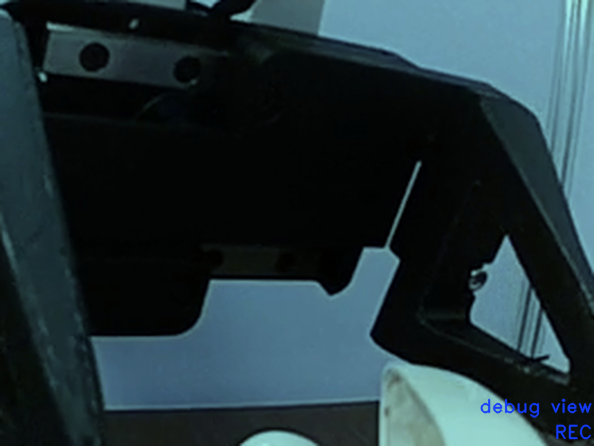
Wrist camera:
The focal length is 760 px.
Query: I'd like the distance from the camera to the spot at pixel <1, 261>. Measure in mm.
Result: approx. 84 millimeters
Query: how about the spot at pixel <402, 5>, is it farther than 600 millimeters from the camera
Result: yes
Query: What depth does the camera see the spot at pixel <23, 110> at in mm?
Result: approx. 99 millimeters
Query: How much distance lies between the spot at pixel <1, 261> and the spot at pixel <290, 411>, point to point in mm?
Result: approx. 754 millimeters
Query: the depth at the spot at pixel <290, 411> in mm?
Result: approx. 810 millimeters
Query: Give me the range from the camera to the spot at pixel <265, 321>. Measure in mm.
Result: approx. 839 millimeters
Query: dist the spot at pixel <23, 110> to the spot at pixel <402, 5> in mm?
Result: approx. 807 millimeters
